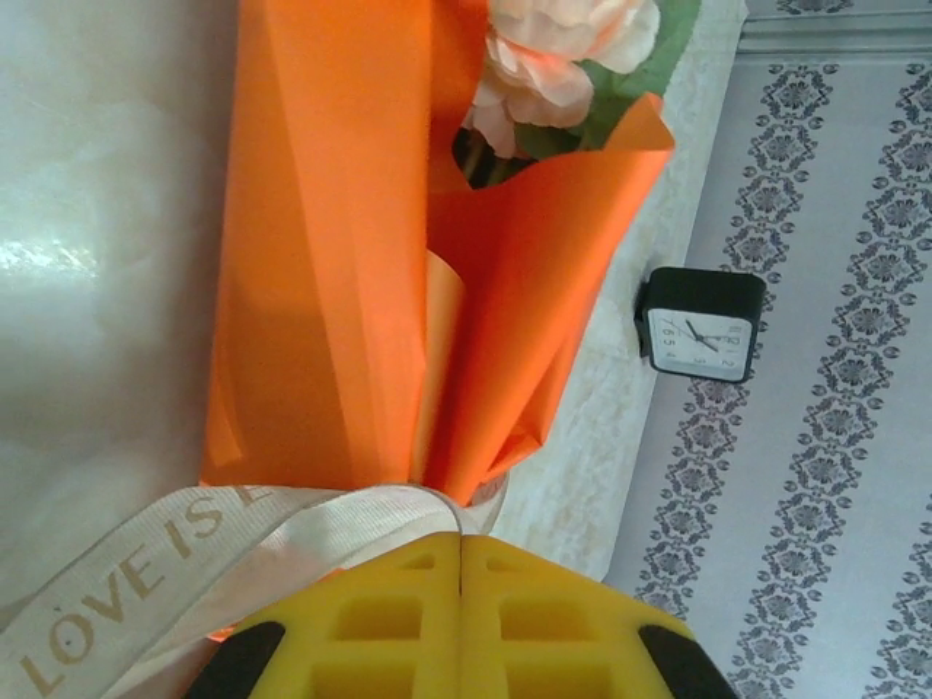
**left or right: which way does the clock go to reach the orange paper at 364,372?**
Left.

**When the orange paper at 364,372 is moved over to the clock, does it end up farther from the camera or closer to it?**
Farther.

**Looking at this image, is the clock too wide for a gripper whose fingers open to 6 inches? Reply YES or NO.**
NO.

